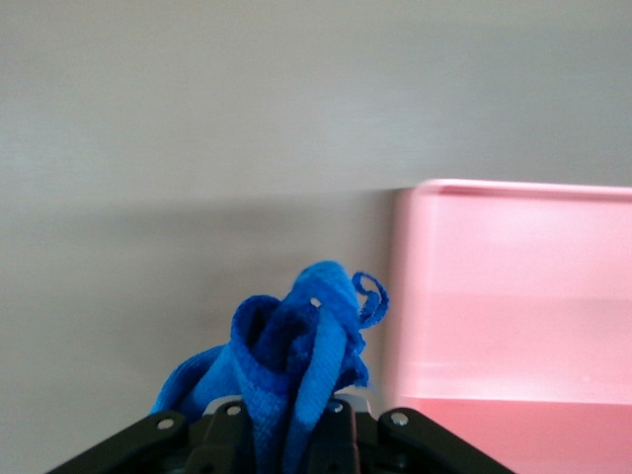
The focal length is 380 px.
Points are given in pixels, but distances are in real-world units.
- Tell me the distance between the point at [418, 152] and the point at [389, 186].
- 4.1 cm
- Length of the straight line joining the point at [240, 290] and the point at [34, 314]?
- 21.0 cm
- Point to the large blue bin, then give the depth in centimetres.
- Not found
